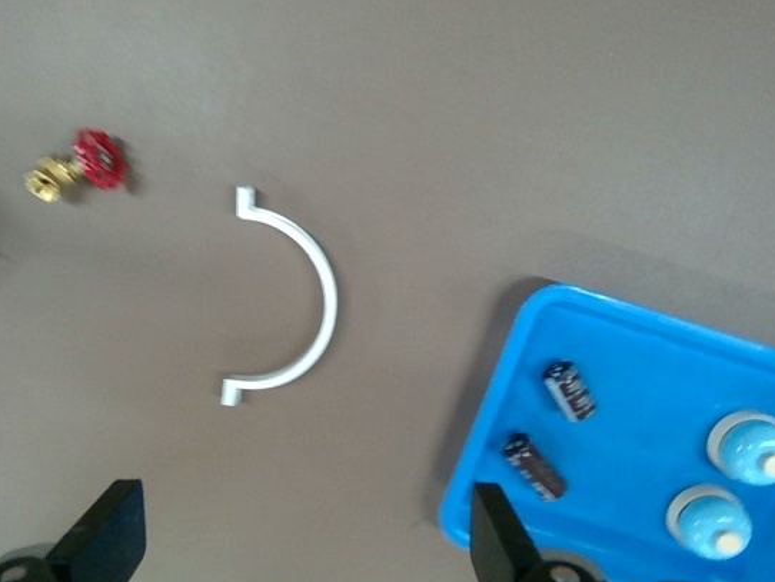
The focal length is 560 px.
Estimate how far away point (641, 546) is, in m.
0.53
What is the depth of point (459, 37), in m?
0.45
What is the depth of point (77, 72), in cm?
47.5
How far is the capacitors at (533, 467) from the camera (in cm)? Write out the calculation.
Physical span ≈ 6.7 cm
Edge pixels: (510, 439), (558, 497)
Apparent span = sqrt((558 - 510)^2 + (497 - 439)^2) = 75 px
Distance from the camera = focal length * physical span / apparent span = 560 * 6.7 / 75 = 50.0 cm
